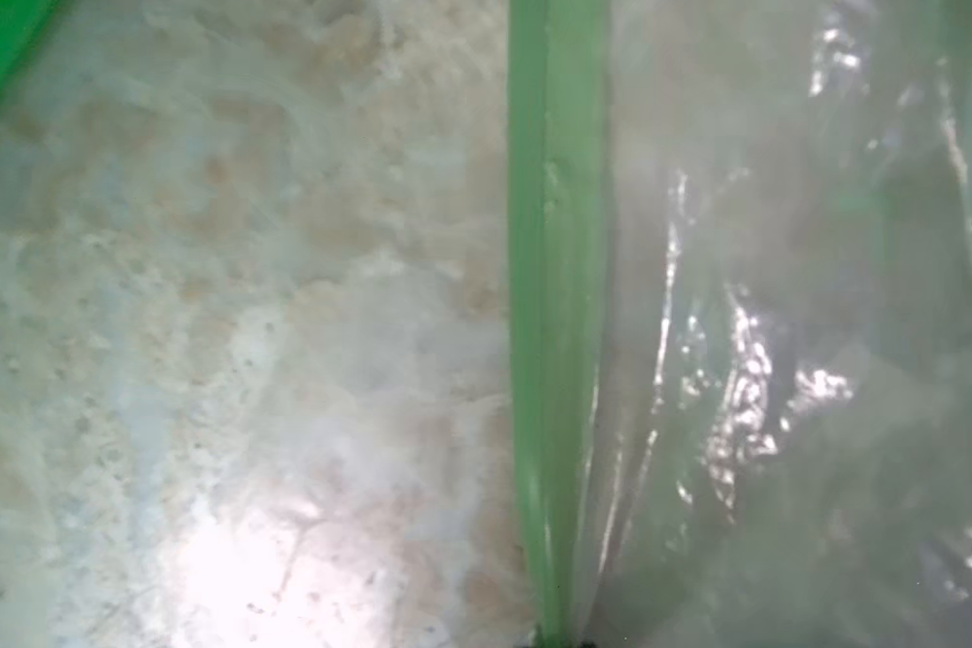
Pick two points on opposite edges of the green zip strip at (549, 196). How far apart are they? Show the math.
Actual size ≈ 1.4 cm
Edges: (509, 196), (605, 198)
Apparent size = sqrt((605 - 509)^2 + (198 - 196)^2) = 96 px
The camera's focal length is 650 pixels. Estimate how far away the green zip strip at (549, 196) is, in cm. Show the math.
Distance from the camera = focal length * actual size / apparent size = 650 * 1.4 / 96 = 9.5 cm
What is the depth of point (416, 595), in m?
0.10
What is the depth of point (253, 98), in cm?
9.1
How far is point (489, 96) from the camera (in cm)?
9.1
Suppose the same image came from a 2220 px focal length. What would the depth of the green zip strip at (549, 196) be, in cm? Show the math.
Distance from the camera = focal length * actual size / apparent size = 2220 * 1.4 / 96 = 32.4 cm
